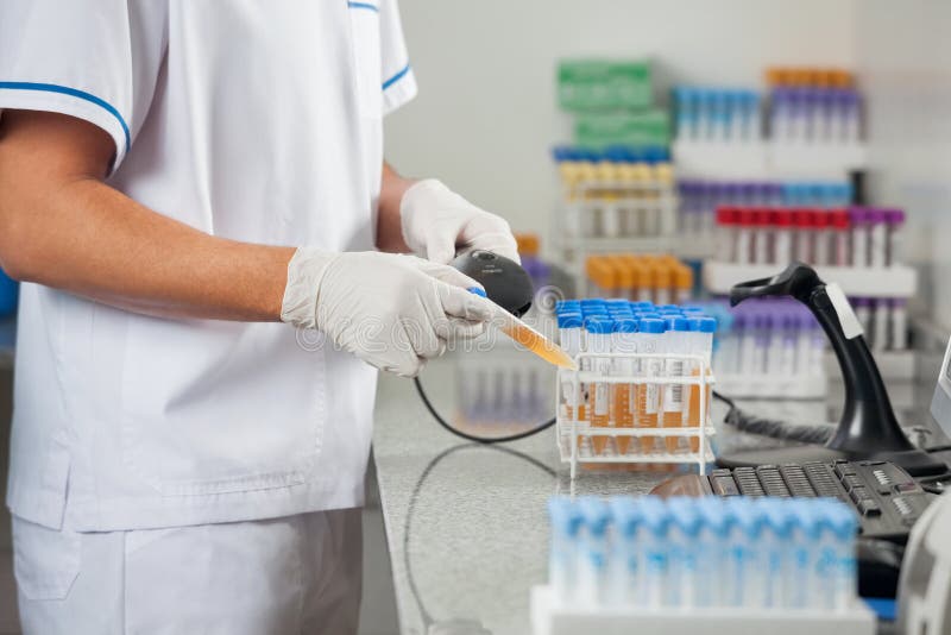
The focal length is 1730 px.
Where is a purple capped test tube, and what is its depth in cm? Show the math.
Location: (877, 237)
Edges: (876, 209), (879, 266)
Span in the image = sqrt((879 - 876)^2 + (266 - 209)^2) = 57 px
Actual span: about 6.9 cm
Depth = focal length * actual span / span in the image = 1730 * 6.9 / 57 = 209.4 cm
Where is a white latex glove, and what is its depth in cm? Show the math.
Location: (383, 305)
Edges: (285, 288), (483, 324)
Span in the image = sqrt((483 - 285)^2 + (324 - 288)^2) = 201 px
Actual span: about 16.3 cm
Depth = focal length * actual span / span in the image = 1730 * 16.3 / 201 = 140.3 cm
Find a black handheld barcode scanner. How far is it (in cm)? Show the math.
Location: (498, 280)
Edges: (463, 253), (530, 303)
Span in the image = sqrt((530 - 463)^2 + (303 - 253)^2) = 84 px
Actual span: about 7.4 cm
Depth = focal length * actual span / span in the image = 1730 * 7.4 / 84 = 152.4 cm
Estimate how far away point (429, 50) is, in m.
2.714
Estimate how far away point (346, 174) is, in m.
1.559
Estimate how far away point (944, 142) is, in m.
2.166
